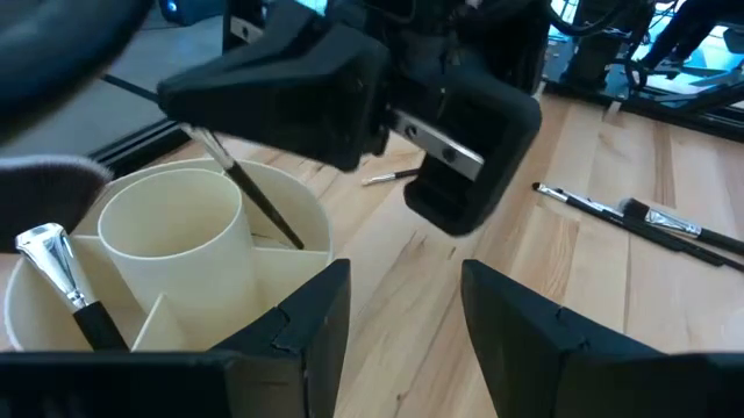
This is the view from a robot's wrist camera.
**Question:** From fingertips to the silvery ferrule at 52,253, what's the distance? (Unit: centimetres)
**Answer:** roughly 18.2 centimetres

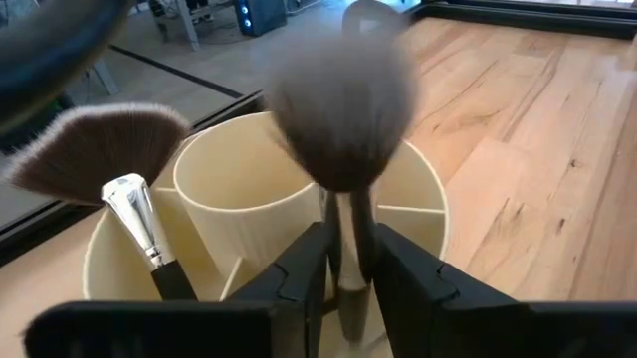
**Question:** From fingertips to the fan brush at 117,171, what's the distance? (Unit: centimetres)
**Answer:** roughly 11.7 centimetres

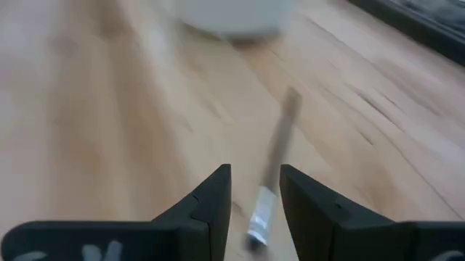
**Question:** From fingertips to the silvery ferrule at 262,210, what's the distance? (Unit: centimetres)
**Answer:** roughly 4.6 centimetres

